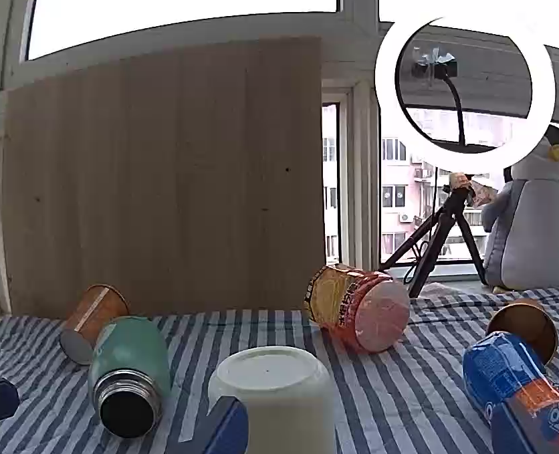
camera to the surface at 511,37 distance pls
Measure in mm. Its depth is about 422 mm.
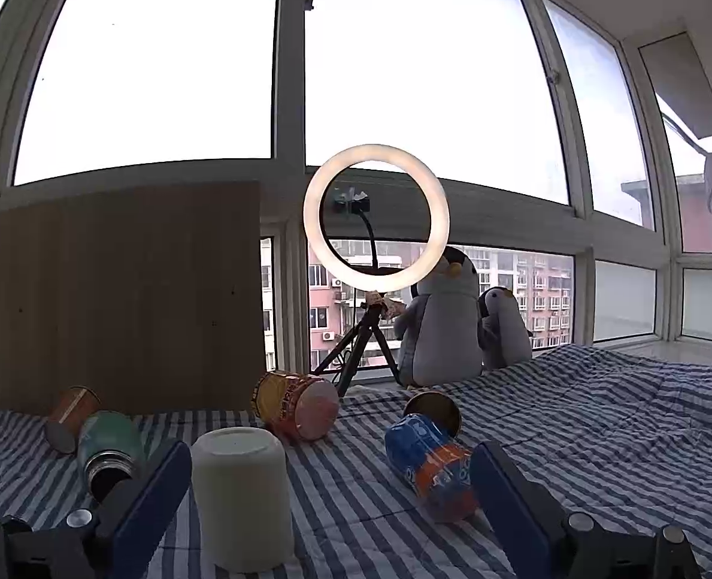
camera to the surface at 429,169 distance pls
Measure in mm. Its depth is about 565 mm.
